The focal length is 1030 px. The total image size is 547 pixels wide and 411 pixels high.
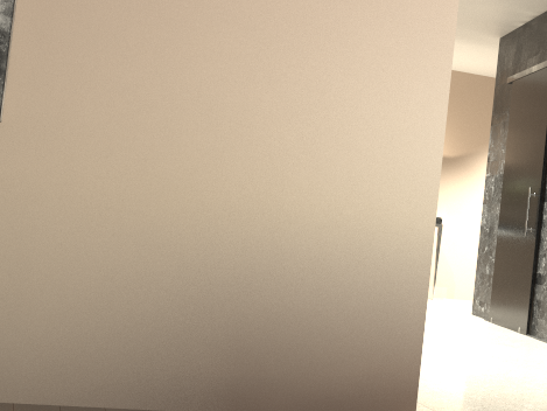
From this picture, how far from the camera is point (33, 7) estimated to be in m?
3.45

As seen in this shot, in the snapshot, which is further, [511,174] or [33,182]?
[511,174]

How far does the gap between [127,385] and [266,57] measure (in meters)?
1.14

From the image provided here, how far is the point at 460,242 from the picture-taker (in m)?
11.1

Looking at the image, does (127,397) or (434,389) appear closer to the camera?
(127,397)

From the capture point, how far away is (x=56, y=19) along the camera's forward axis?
136 inches

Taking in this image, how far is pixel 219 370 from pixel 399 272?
0.67 metres

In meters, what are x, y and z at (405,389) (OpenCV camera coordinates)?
(0.44, 0.63, 3.51)

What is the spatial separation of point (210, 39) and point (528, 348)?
3701mm

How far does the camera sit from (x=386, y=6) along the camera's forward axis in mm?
3516

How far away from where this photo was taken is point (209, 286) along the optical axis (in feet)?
11.4

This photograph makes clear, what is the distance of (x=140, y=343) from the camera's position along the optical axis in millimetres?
3458

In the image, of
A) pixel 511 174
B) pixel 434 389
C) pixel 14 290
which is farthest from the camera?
pixel 511 174

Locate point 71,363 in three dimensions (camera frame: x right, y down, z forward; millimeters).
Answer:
(-612, 494, 3446)

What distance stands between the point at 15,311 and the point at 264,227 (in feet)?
2.59

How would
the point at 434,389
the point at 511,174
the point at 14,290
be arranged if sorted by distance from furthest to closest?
the point at 511,174, the point at 434,389, the point at 14,290

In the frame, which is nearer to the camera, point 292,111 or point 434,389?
point 292,111

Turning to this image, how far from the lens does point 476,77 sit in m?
11.2

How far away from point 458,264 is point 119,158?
8.11 metres

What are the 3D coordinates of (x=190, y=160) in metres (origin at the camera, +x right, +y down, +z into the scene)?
(-0.26, -0.15, 3.47)

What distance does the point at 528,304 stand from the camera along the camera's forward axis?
23.9 feet

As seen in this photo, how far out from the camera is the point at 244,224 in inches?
137

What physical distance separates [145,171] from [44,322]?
0.56 metres
